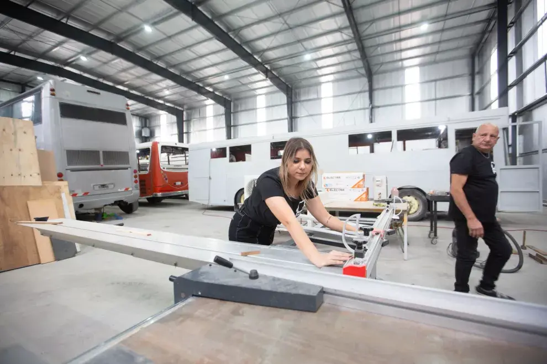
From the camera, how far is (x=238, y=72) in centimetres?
1265

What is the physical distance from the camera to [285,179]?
1.46 m

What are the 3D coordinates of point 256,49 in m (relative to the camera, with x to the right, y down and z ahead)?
(-0.71, -5.60, 10.75)

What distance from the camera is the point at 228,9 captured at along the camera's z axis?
8.39 m

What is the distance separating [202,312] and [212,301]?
0.22 feet

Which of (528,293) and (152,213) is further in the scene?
(152,213)

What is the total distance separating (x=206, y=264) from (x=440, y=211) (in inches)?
253

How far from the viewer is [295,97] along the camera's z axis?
14.5 metres

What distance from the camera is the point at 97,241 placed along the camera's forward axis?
162cm

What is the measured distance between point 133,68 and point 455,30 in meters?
13.6

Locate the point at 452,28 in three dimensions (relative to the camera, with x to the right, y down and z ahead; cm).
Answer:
(659, -564, 939)

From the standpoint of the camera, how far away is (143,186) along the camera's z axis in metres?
8.95

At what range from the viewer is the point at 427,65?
11.9 meters

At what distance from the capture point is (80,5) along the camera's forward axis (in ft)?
26.0

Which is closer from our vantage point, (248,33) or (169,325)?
(169,325)

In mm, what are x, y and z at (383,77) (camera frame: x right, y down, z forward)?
(5441, -5168, 12602)

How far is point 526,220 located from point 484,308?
271 inches

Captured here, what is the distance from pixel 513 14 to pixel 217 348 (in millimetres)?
12739

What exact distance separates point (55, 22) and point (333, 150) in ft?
30.8

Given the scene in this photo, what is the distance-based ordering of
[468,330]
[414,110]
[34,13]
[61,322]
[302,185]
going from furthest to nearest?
[414,110] > [34,13] > [61,322] > [302,185] > [468,330]

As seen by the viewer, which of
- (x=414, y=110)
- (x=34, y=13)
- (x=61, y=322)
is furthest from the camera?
(x=414, y=110)

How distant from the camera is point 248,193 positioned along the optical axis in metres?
5.25
